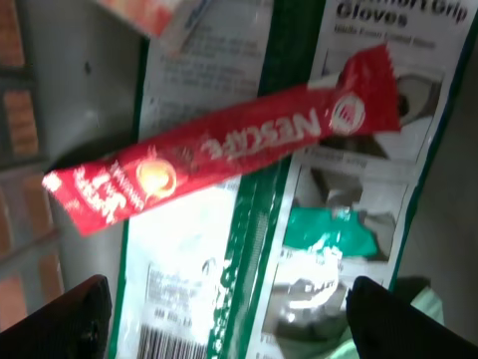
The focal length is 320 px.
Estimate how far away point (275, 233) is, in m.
0.150
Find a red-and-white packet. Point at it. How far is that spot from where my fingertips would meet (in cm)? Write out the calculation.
Where the fingertips would meet: at (223, 294), depth ≈ 9.5 cm
Red-and-white packet: at (236, 140), depth ≈ 13.0 cm
Forward = object depth − fingertip depth = 13.0 − 9.5 = 3.5 cm
Right of the fingertips ≈ 0.5 cm
Down from the fingertips ≈ -5.0 cm
Distance = √(forward² + right² + down²) = √(3.5² + 0.5² + (-5.0)²) = 6.1 cm
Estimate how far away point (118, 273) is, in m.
0.165
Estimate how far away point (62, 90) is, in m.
0.150
